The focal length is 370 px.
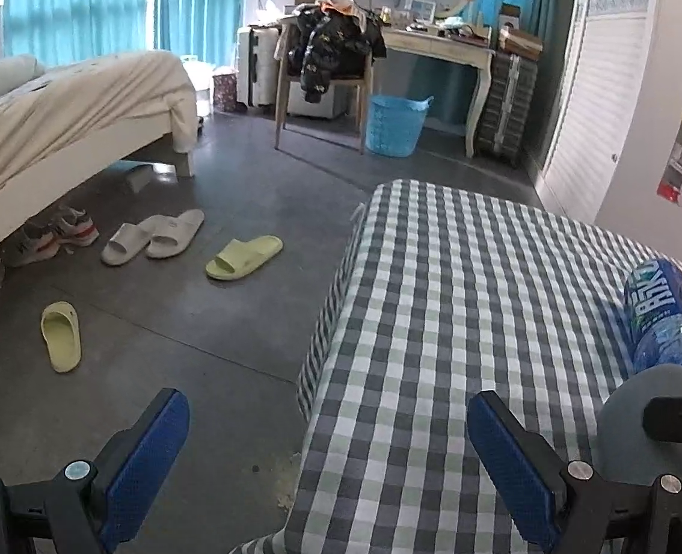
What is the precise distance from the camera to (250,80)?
7.467 ft

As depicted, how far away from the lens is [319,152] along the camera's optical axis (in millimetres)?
1864

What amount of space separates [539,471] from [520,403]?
133 mm

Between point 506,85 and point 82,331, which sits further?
point 506,85

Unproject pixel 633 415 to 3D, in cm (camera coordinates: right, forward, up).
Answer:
(15.1, 13.6, -6.9)

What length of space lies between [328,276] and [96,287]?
69.7 centimetres

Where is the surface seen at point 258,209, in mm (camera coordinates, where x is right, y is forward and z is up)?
(-302, 1334, 250)

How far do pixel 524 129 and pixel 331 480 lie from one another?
2.445 meters

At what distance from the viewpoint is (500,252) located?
308mm

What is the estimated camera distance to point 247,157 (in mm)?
1743

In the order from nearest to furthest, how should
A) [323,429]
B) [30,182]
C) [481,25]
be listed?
[323,429], [30,182], [481,25]

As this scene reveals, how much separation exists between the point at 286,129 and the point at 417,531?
89.67 inches

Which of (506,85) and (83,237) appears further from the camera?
(506,85)

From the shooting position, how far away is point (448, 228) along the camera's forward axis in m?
0.325

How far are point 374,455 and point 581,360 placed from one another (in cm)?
16.6

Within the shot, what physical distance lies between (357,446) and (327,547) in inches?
2.01

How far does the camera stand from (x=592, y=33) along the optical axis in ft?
3.746

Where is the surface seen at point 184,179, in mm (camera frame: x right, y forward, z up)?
(-683, 1494, 435)

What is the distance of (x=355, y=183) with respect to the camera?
159.8cm

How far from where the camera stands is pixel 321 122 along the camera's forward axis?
229.1 cm

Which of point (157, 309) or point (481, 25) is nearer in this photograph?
point (157, 309)

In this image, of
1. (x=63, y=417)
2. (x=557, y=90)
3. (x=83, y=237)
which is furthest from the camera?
(x=557, y=90)

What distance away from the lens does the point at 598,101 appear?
1118 millimetres
